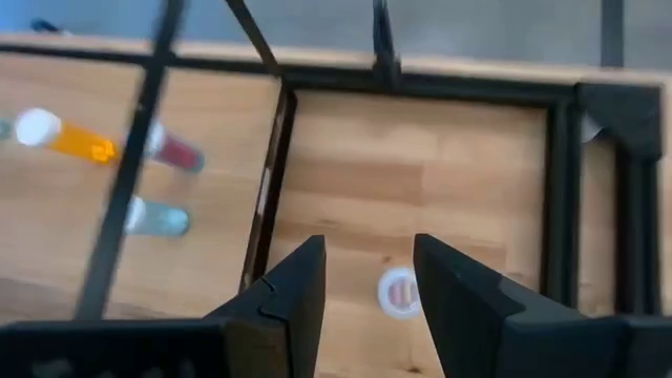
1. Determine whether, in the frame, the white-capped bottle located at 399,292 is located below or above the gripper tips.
Below
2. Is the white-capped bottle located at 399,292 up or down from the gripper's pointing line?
Down
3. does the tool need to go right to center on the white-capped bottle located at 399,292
Yes
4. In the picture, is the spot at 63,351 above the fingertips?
No
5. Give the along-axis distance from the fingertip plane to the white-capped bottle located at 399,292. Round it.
14 centimeters
